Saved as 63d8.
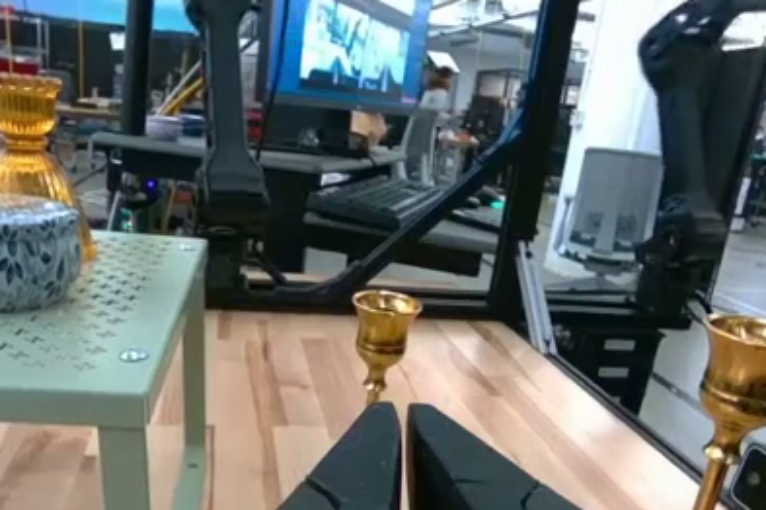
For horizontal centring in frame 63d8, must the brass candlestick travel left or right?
left

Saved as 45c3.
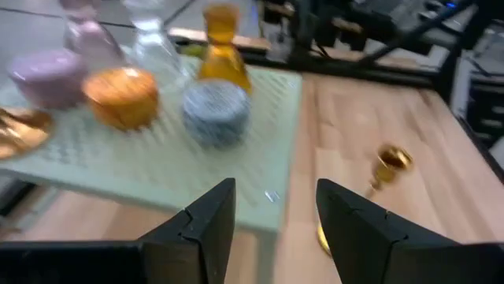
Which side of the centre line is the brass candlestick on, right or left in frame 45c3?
left

